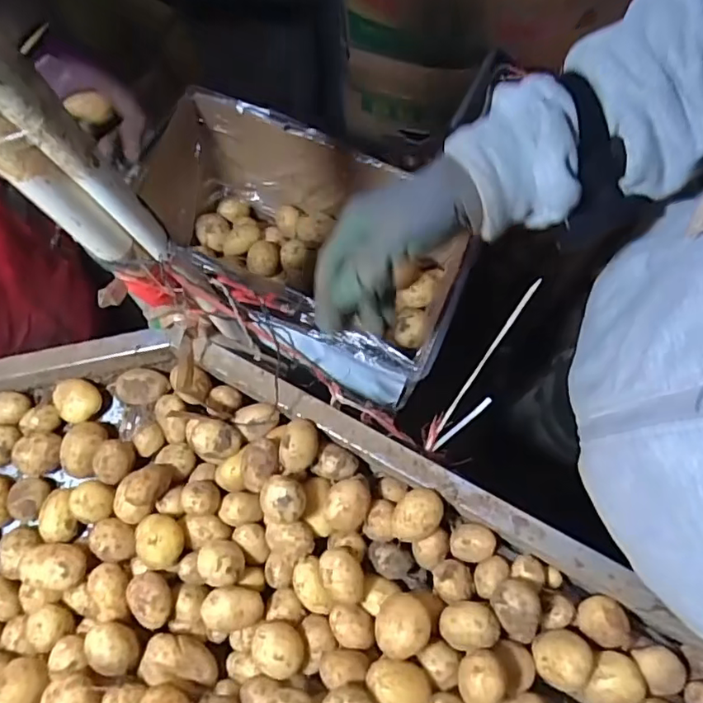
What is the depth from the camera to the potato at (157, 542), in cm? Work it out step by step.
Edge pixels: (158, 513), (158, 570)
True size parallel to the image plane ≈ 5.4 cm
Apparent size = 570 - 513 = 57 px
Focal length ≈ 560 px
Depth = focal length * true size / apparent size = 560 * 5.4 / 57 = 53.1 cm
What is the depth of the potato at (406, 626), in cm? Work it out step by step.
Edge pixels: (402, 592), (402, 660)
True size parallel to the image plane ≈ 6.0 cm
Apparent size = 660 - 592 = 68 px
Depth = focal length * true size / apparent size = 560 * 6.0 / 68 = 49.4 cm
